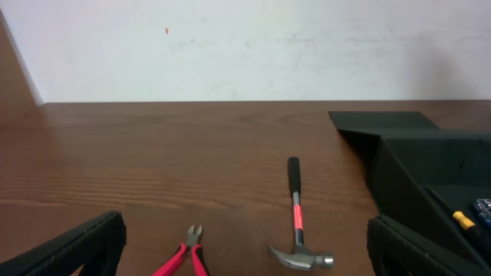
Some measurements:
**Claim one: the screwdriver seen at column 478, row 237 sits left of the pliers seen at column 193, row 234. Claim two: the screwdriver seen at column 478, row 237 sits right of the pliers seen at column 193, row 234. Which claim is false, the first claim or the second claim?**
the first claim

**To push the pliers seen at column 193, row 234 away from the screwdriver seen at column 478, row 237, which side of the pliers seen at column 193, row 234 does my hand go on, right or left, from the camera's view?**
right

